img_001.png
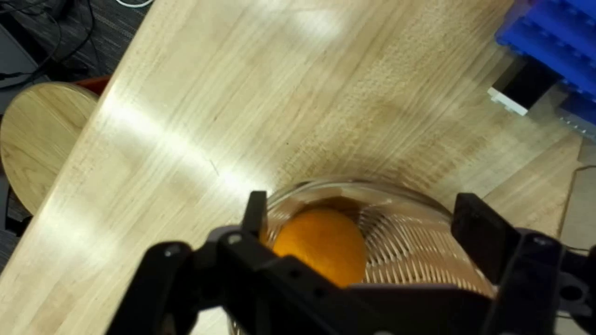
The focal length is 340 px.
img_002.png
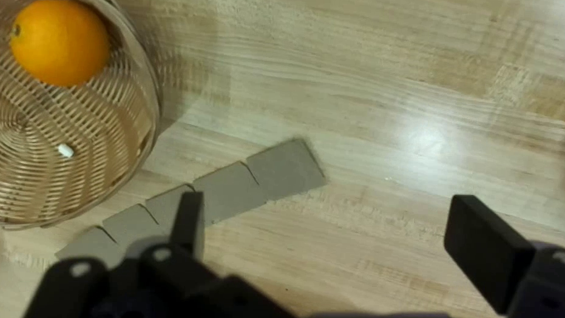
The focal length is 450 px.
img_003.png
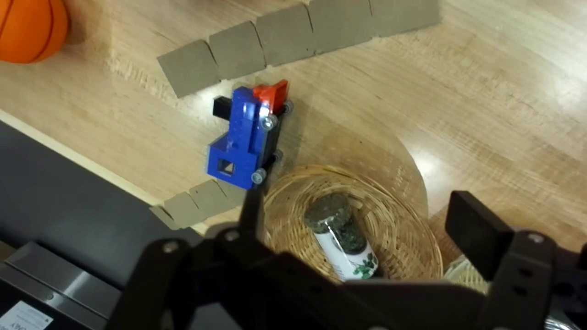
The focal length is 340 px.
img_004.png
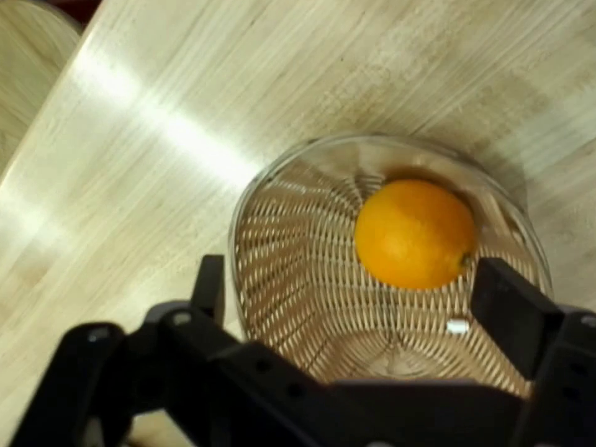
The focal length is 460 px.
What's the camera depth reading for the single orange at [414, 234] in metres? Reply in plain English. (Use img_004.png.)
The single orange at [414, 234] sits 0.209 meters from the camera.
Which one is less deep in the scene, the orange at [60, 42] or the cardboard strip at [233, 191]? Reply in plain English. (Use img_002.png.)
Between the orange at [60, 42] and the cardboard strip at [233, 191], the one closer to the camera is the orange.
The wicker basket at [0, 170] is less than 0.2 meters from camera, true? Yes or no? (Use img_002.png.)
No.
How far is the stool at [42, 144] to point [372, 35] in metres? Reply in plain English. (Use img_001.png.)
distance from the stool at [42, 144] to point [372, 35] is roughly 0.751 meters
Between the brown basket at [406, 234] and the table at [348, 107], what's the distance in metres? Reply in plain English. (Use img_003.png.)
The distance from the brown basket at [406, 234] to the table at [348, 107] is 0.149 meters.
